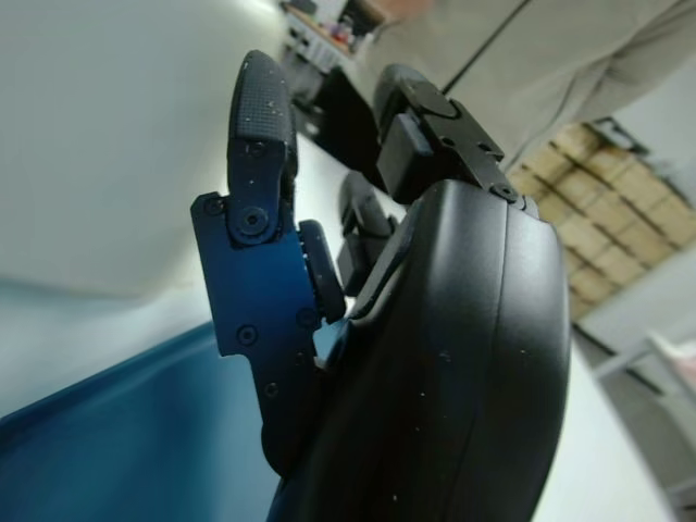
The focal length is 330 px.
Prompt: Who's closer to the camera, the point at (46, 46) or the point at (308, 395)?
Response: point at (308, 395)

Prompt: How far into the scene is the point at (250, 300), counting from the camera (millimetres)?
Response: 70

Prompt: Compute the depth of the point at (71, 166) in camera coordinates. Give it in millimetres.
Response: 114

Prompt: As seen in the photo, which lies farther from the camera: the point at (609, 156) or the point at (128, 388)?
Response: point at (609, 156)

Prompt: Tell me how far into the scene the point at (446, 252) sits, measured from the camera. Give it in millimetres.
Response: 63

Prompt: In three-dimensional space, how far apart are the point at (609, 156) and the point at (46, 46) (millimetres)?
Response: 3714

